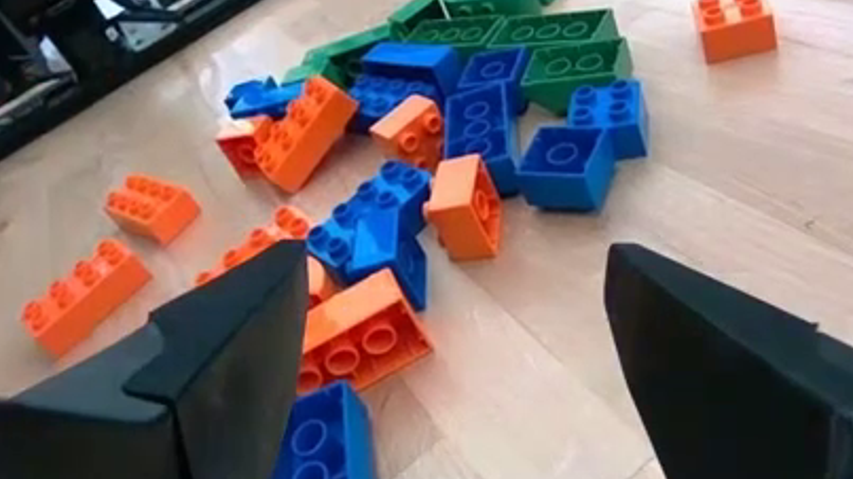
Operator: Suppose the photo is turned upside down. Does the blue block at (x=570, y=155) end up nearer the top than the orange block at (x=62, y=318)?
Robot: No
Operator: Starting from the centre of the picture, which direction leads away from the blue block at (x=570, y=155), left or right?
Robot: Left
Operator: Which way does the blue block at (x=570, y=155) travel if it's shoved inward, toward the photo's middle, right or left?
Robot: Left
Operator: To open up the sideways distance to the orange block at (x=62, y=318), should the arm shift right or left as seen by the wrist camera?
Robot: Right
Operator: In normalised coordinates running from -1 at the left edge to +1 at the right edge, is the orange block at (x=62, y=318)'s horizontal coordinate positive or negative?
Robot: Negative
